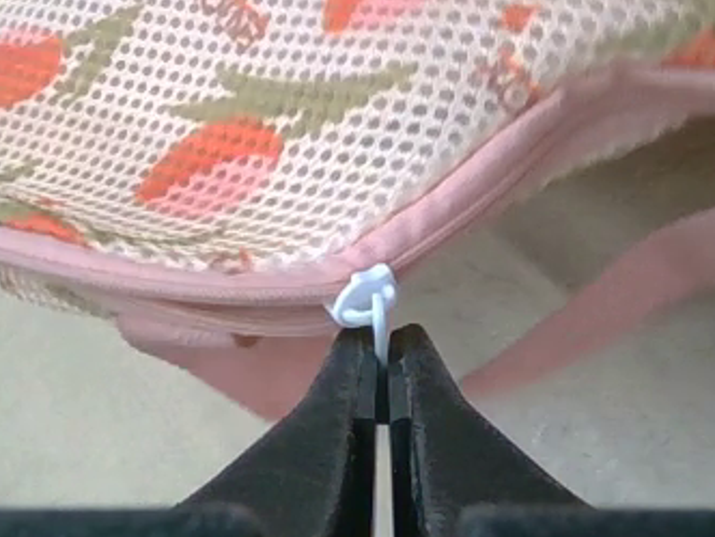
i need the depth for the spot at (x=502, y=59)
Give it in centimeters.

approx. 13.7 centimetres

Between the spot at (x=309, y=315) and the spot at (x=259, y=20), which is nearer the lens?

the spot at (x=309, y=315)

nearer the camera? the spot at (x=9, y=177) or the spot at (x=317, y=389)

the spot at (x=317, y=389)

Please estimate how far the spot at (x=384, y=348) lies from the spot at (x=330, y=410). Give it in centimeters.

approx. 2.6 centimetres

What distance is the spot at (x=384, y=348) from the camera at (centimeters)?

approx. 12.9 centimetres

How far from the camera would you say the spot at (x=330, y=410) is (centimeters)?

approx. 10.4 centimetres

